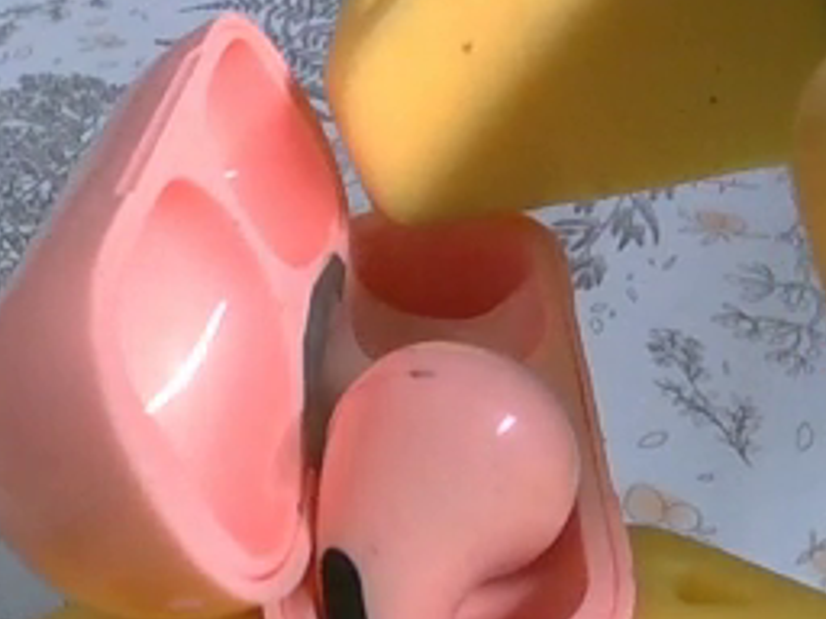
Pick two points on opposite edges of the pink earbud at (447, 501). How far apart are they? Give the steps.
True size ≈ 1.4 cm
Endpoints: (317, 501), (572, 501)
Size in the image = 572 - 317 = 255 px
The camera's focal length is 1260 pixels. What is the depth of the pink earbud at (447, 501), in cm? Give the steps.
Distance from the camera = focal length * true size / size in the image = 1260 * 1.4 / 255 = 6.9 cm
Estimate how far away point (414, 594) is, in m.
0.068
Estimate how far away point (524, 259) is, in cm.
10.3
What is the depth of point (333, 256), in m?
0.100
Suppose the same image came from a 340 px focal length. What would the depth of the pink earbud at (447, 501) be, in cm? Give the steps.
Distance from the camera = focal length * true size / size in the image = 340 * 1.4 / 255 = 1.9 cm
